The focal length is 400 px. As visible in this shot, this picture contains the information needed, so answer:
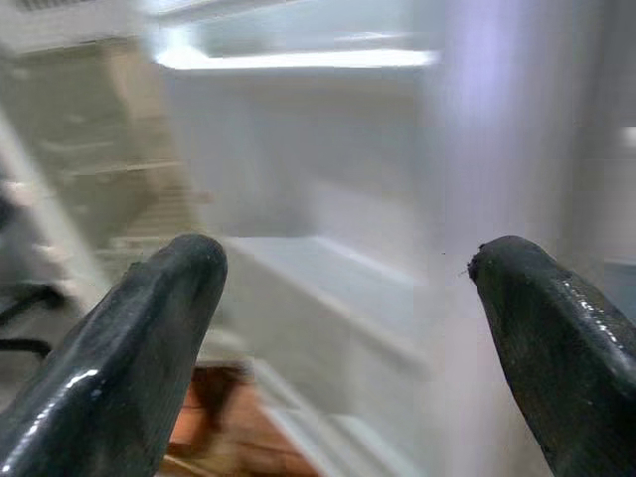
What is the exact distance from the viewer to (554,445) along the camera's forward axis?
7.1cm

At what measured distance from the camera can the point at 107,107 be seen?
2.834 ft

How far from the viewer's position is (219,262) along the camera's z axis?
3.90 inches

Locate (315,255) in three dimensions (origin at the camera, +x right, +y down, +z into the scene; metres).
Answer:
(-0.002, 0.021, 0.416)

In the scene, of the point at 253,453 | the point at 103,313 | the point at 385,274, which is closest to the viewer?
the point at 103,313

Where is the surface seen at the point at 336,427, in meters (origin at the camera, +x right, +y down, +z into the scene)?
(0.025, 0.256, 0.537)

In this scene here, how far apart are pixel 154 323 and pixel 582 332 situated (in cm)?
6.8

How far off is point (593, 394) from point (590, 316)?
0.012 metres

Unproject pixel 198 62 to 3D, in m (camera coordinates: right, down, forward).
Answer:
(-0.111, -0.160, 0.374)

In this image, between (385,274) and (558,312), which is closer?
(558,312)

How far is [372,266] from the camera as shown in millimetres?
371

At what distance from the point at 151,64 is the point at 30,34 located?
371 mm

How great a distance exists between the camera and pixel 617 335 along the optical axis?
0.200 feet

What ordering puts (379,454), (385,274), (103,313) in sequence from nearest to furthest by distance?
1. (103,313)
2. (385,274)
3. (379,454)

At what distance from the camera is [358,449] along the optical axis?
516 mm

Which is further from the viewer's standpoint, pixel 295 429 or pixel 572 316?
pixel 295 429

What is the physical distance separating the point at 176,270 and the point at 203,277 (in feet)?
0.037

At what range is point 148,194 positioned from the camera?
959 millimetres

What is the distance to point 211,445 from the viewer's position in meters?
0.929

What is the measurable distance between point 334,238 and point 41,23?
0.557m

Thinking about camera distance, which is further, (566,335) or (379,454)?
(379,454)

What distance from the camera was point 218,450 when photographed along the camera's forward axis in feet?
3.014
